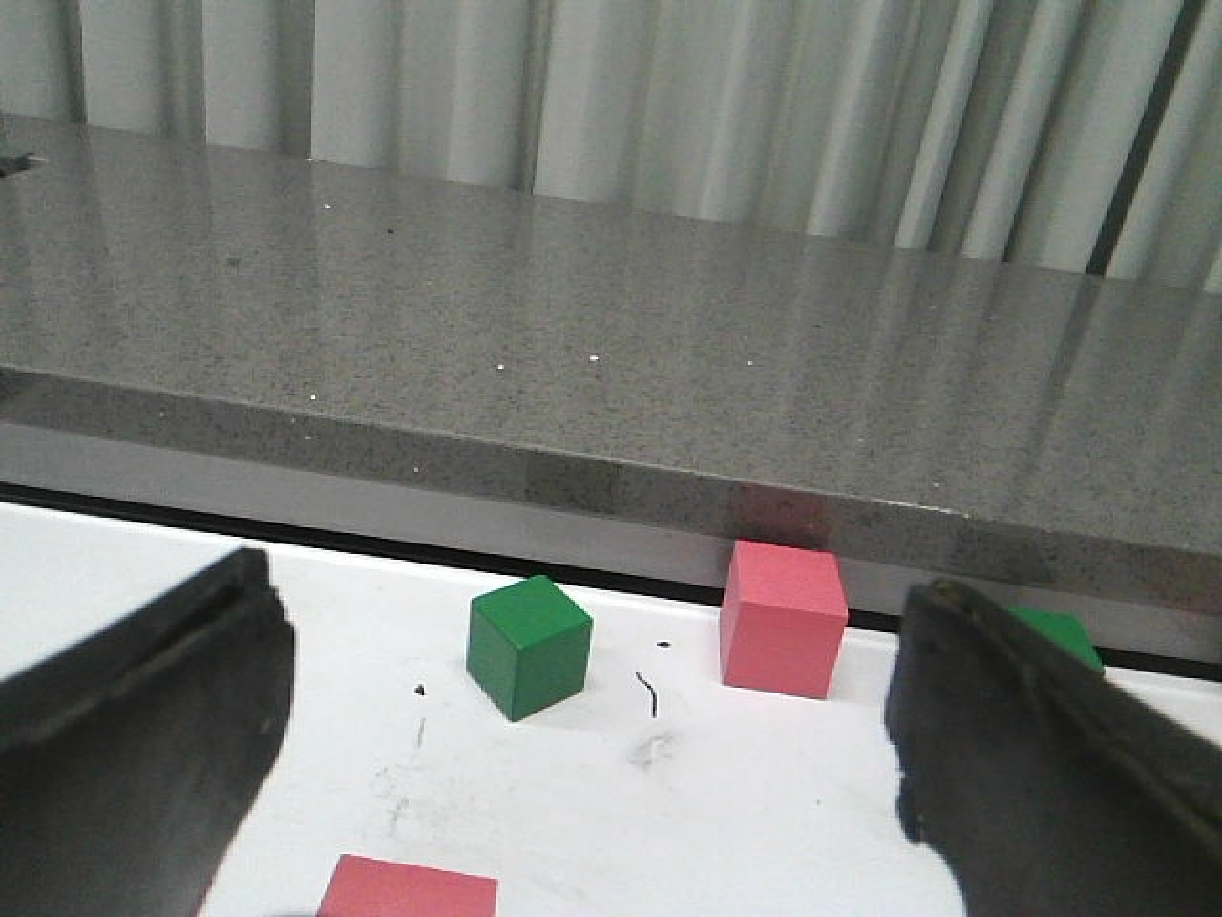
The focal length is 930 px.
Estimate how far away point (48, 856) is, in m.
0.065
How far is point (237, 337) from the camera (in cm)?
65.1
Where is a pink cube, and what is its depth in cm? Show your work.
Location: (783, 610)
Edges: (772, 689), (794, 548)
Span in pixels = √((794 - 772)² + (689 - 548)²) = 143 px
Real span ≈ 8.2 cm
Depth = focal length × real span / span in pixels = 930 × 8.2 / 143 = 53.3 cm
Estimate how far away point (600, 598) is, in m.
0.591
